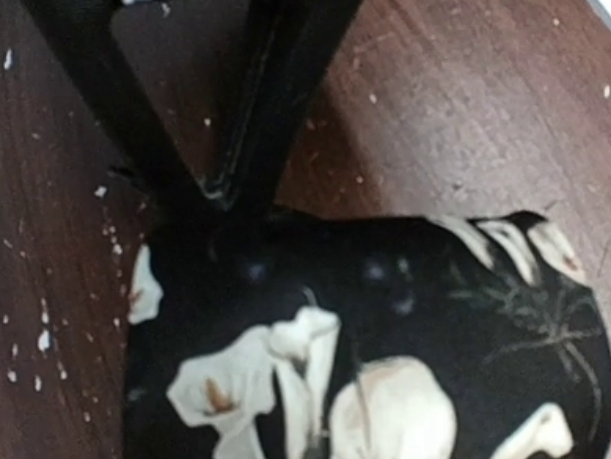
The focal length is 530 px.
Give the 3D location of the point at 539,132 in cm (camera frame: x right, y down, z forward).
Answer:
(6.0, -2.5, 12.5)

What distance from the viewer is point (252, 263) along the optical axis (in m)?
0.071

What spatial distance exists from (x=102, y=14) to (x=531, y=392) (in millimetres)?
83

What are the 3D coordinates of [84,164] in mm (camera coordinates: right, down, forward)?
(-66, -19, 146)

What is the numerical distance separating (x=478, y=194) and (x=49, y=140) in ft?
0.417

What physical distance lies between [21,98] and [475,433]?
17.0cm

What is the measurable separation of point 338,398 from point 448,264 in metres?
0.023

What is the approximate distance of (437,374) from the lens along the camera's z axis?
0.062m

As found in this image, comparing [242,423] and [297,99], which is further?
[297,99]

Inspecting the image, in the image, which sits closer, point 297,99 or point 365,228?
point 365,228

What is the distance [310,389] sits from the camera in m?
0.062

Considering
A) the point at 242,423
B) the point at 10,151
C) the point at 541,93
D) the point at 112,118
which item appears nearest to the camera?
the point at 242,423

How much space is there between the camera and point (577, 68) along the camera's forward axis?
0.128 m

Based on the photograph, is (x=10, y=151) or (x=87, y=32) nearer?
(x=87, y=32)

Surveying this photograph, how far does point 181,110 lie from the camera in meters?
0.145

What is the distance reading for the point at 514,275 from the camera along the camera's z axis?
2.72 inches

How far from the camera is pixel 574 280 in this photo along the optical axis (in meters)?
0.071

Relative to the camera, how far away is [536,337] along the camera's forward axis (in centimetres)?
6.5

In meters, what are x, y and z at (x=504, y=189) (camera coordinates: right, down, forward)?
(0.049, -0.010, 0.123)

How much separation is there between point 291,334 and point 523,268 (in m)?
0.034

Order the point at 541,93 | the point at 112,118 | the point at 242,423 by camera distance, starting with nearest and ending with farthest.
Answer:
the point at 242,423 < the point at 112,118 < the point at 541,93

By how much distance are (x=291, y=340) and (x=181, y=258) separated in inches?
0.85

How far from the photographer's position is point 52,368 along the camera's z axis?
0.428ft
